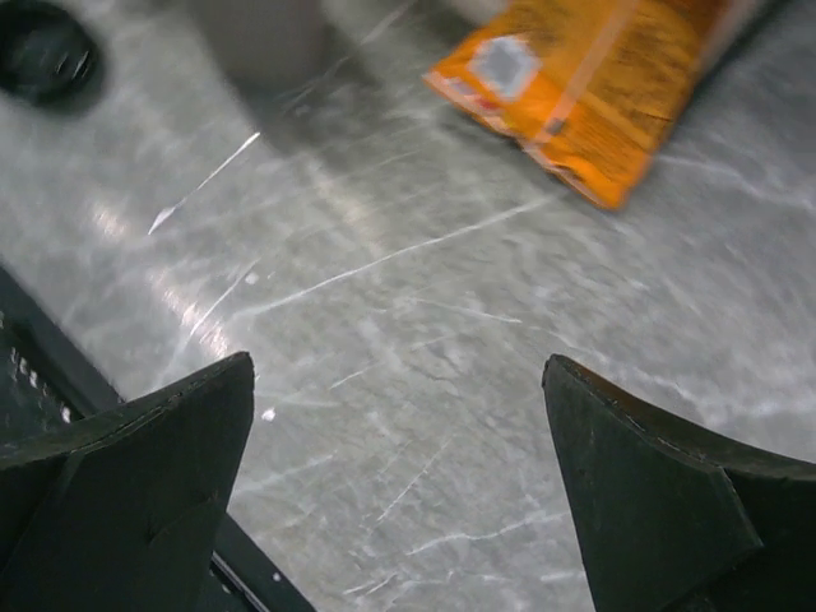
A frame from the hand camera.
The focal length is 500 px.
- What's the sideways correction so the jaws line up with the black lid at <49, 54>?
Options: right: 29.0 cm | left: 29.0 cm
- left: 29.0 cm
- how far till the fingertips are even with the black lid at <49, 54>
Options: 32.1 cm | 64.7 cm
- 32.1 cm
